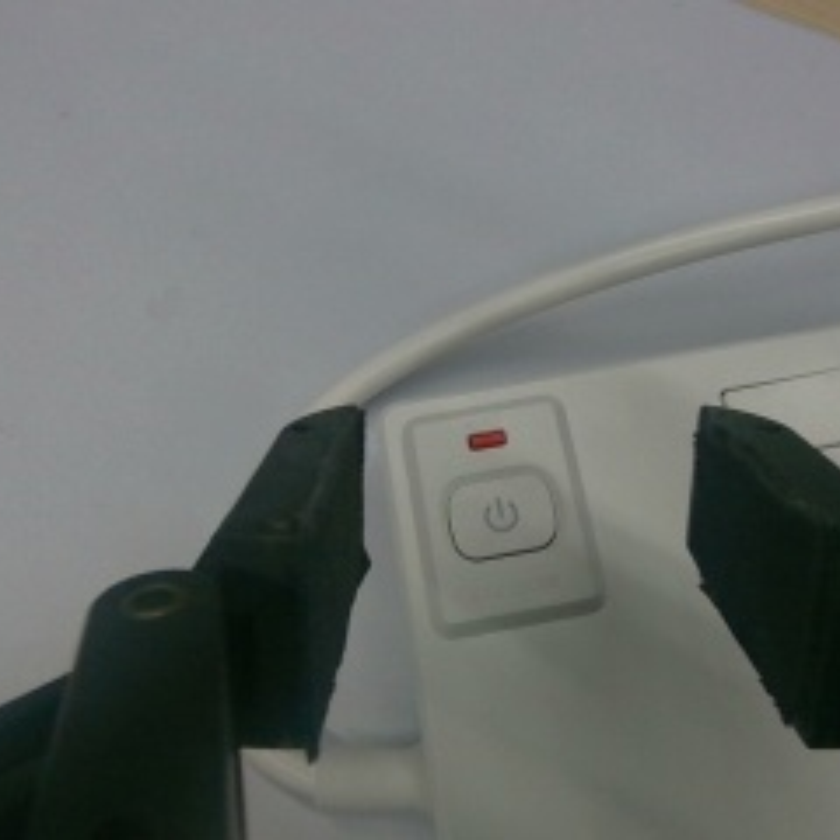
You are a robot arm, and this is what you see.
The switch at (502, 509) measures 2 cm across.
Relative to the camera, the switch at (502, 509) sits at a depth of 13 cm.
